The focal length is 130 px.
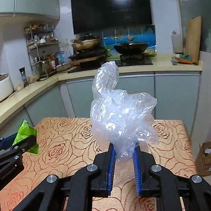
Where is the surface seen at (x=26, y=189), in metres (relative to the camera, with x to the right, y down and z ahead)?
(-0.238, 0.229, 0.266)

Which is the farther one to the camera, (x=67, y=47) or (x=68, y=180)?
(x=67, y=47)

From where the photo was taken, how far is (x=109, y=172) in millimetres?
75

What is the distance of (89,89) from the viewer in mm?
1072

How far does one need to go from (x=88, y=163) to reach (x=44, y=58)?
1232mm

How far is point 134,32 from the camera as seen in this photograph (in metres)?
1.259

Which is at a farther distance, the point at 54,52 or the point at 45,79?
the point at 54,52

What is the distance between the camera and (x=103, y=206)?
21.6 centimetres

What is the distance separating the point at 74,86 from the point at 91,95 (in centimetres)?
17.0

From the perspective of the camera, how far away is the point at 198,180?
53 mm

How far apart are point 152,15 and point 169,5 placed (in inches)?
9.73

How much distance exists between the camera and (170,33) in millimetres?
1153

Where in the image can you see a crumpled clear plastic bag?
(121, 116)

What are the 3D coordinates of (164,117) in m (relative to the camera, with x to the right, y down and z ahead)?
(0.501, 0.099, 1.032)

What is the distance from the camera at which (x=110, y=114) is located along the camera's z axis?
4.48 inches

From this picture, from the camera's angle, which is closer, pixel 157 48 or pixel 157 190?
pixel 157 190

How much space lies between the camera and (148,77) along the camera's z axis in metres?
0.917

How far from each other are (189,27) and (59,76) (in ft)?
3.957
